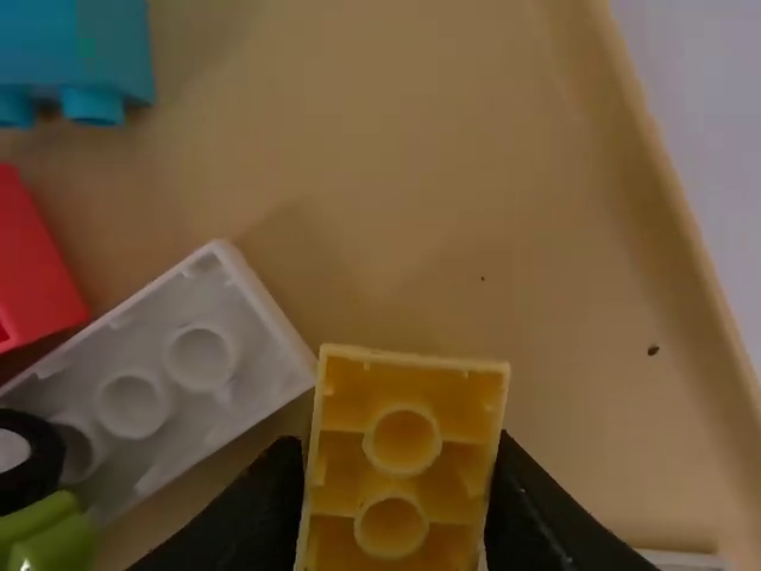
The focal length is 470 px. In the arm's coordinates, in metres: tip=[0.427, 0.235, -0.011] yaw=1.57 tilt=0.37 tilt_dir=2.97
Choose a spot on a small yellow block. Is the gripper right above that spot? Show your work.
Small yellow block: at (407, 386)
Spot straight below the gripper: (393, 458)
Offset right in the image ≈ 0.002 m
Offset up in the image ≈ 0.019 m
Image right, in the arm's axes = (cos(yaw), sin(yaw)) = (cos(1.57), sin(1.57)) = (0.001, 1.000)
Image up, in the arm's axes = (-sin(yaw), cos(yaw)) = (-1.000, 0.001)
Move = offset right × image right + offset up × image up = 0.002 × (0.001, 1.000) + 0.019 × (-1.000, 0.001) = (-0.019, 0.002) m
Target = tip + move = (0.427, 0.235) + (-0.019, 0.002) = (0.408, 0.237) m
Length of the move = √((-0.019)² + 0.002²) = 0.019 m
Lined up (within 0.02 m)? 0.019 < 0.02, so yes
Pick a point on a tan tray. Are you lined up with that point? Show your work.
Tan tray: at (476, 179)
Spot straight below the gripper: (393, 458)
Offset right in the image ≈ 0.018 m
Offset up in the image ≈ 0.057 m
Image right, in the arm's axes = (cos(yaw), sin(yaw)) = (cos(1.57), sin(1.57)) = (0.001, 1.000)
Image up, in the arm's axes = (-sin(yaw), cos(yaw)) = (-1.000, 0.001)
Move = offset right × image right + offset up × image up = 0.018 × (0.001, 1.000) + 0.057 × (-1.000, 0.001) = (-0.057, 0.018) m
Target = tip + move = (0.427, 0.235) + (-0.057, 0.018) = (0.370, 0.253) m
Length of the move = √((-0.057)² + 0.018²) = 0.060 m
Lined up (within 0.02 m)? 0.060 ≥ 0.02, so no
